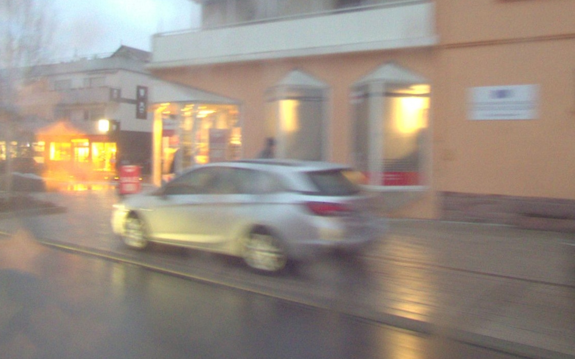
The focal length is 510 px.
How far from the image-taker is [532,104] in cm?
1084

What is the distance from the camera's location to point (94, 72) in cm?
4482

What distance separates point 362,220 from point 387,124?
207 inches

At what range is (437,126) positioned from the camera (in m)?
11.7

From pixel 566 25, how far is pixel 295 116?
591 centimetres

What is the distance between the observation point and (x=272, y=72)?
13.5 meters

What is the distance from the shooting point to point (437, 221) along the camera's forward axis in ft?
38.1

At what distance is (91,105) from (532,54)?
41.2 meters

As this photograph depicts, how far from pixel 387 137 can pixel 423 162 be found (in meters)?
1.06

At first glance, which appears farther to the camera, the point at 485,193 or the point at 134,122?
the point at 134,122

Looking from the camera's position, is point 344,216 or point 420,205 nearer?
point 344,216

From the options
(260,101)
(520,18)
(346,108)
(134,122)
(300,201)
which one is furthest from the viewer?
(134,122)

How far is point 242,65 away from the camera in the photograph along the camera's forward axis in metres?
13.9

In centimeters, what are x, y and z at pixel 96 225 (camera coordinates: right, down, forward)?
(-404, 95, 1063)

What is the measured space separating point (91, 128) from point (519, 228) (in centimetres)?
3953

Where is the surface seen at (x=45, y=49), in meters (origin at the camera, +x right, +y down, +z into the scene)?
(-6.79, -3.55, 13.78)

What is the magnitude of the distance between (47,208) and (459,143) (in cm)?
1018

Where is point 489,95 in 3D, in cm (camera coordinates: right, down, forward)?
(428, -176, 1118)

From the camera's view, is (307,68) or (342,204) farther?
(307,68)

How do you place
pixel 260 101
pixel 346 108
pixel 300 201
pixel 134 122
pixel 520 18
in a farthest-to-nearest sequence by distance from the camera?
pixel 134 122, pixel 260 101, pixel 346 108, pixel 520 18, pixel 300 201

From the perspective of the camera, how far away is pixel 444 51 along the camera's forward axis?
37.7 ft

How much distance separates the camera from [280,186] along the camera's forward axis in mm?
6572

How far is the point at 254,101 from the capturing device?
13716mm
